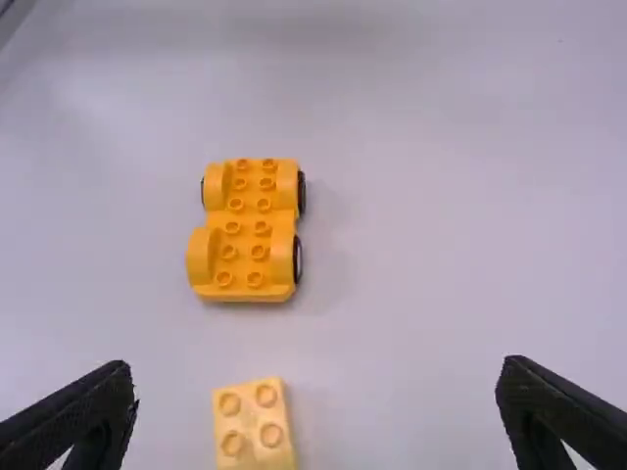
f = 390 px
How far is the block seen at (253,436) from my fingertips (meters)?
roughly 0.087 m
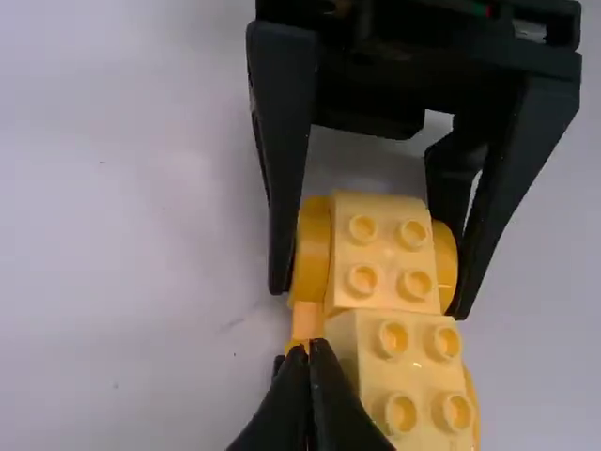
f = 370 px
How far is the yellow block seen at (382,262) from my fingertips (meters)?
roughly 0.036 m
